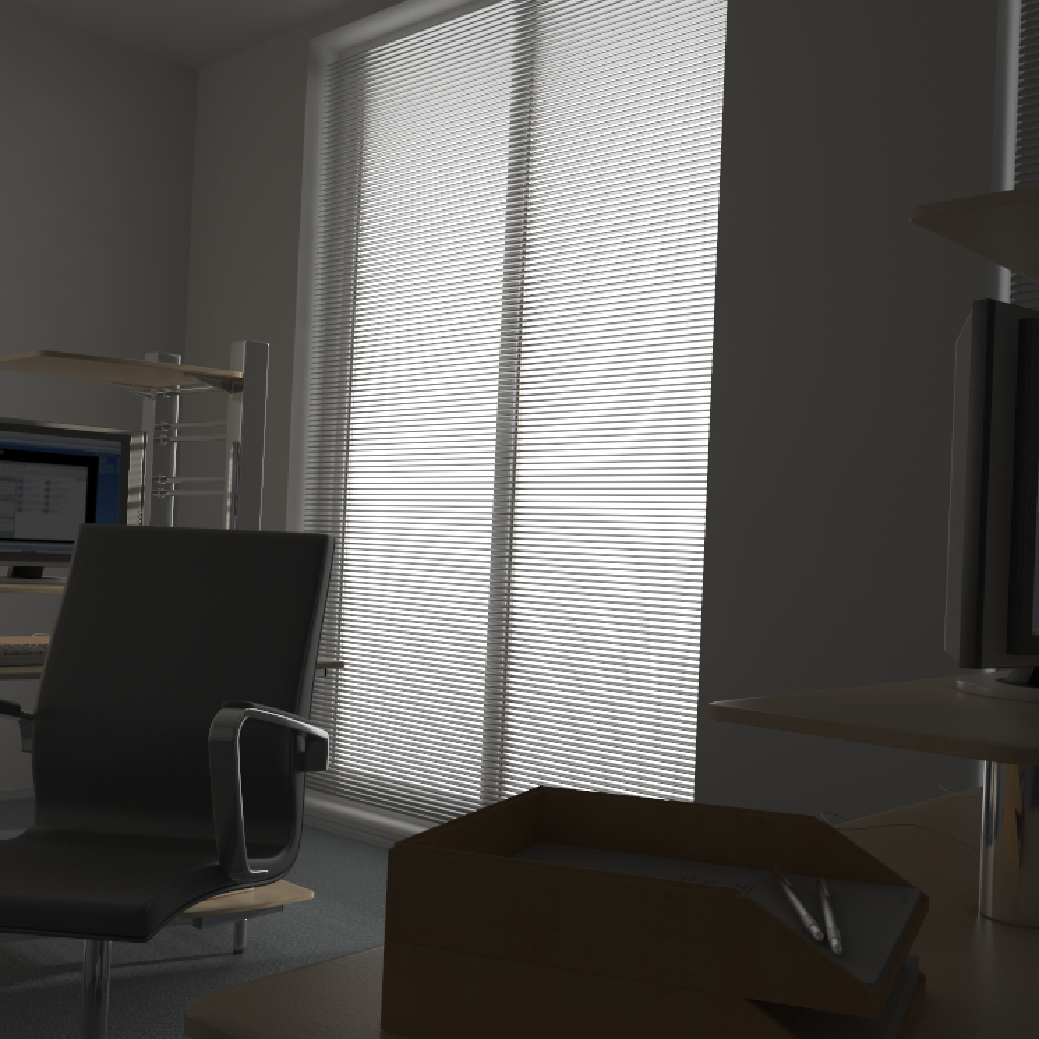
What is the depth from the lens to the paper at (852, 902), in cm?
82.8
